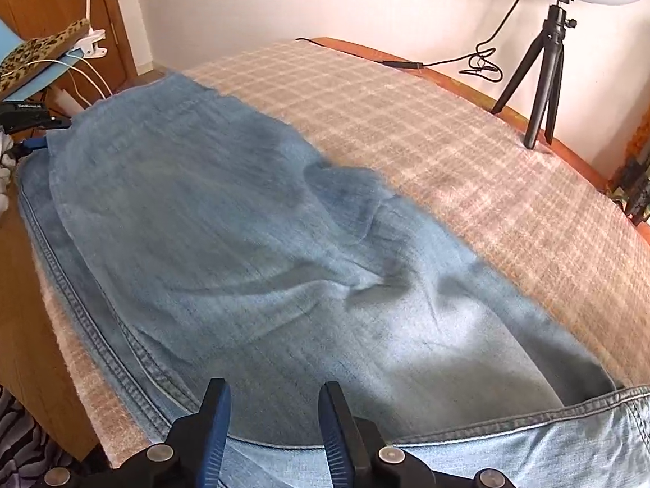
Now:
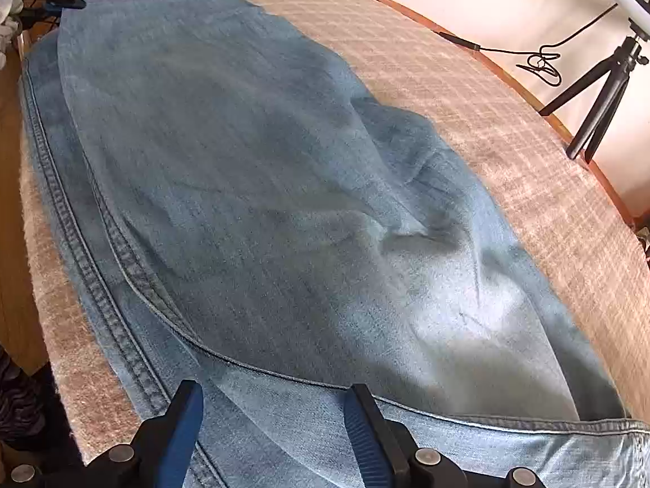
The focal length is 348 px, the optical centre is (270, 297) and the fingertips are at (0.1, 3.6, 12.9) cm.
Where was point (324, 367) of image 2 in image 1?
[312, 413]
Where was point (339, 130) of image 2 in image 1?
[294, 209]
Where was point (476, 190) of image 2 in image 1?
[424, 227]
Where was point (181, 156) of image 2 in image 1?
[170, 262]
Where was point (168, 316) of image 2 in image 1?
[181, 402]
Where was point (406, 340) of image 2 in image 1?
[377, 377]
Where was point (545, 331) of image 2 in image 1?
[515, 333]
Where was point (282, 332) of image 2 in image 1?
[276, 392]
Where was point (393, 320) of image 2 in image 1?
[361, 364]
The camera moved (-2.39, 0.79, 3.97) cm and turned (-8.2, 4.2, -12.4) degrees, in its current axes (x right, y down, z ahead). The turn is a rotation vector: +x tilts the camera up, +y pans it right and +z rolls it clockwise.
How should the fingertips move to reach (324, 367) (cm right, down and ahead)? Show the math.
In image 1: (312, 413)
Lens distortion: small
With the camera's turn undone = (312, 413) rotated by (8.2, -4.2, 12.4) degrees = (266, 363)
Disparity in x = 266 - 324 = -58 px
Pixels from centre = 266 - 270 = -4 px
Depth = (focal length * move right - pixels from centre * move ahead) / disparity = (348 * (-2.39) - (-4) * 3.97) / (-58) = (-831.72 - (-15.88)) / (-58) = -815.84 / (-58) = 14.1 cm
Right of the camera = (x - centre x) * depth / focal length = (324 - 270) * 14.1 / 348 = 2.2 cm
Down from the camera = (y - centre y) * depth / focal length = (367 - 297) * 14.1 / 348 = 2.8 cm
From the fingertips = (right, down, depth) - fingertips = (2.2, 2.8, 14.1) - (0.1, 3.6, 12.9) = (2.1, -0.8, 1.2) cm
Would the fingertips close on that exact spot? maybe
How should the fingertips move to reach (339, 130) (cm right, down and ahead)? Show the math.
In image 1: (294, 209)
Lens distortion: too large to triangulate
Depth by eye: about 19.8 cm
Right of the camera: about 4.4 cm
Down from the camera: about -10.6 cm
From the fingertips = (right, down, depth) - fingertips = (4.4, -10.6, 19.8) - (0.1, 3.6, 12.9) = (4.3, -14.2, 6.9) cm
Would the fingertips close on that exact spot? no
